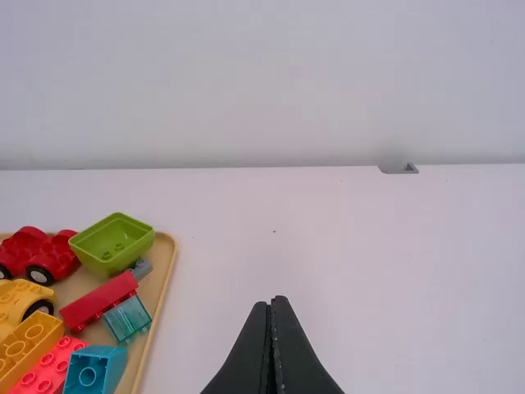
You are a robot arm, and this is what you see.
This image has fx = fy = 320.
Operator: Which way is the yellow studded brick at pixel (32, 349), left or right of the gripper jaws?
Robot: left
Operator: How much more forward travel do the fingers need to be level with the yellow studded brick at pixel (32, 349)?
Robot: approximately 10.1 cm
